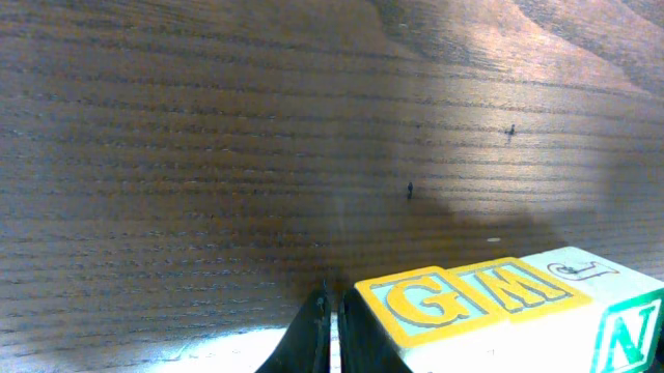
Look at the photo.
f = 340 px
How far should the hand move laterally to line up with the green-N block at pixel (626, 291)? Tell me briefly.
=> From here, 3.3in right.
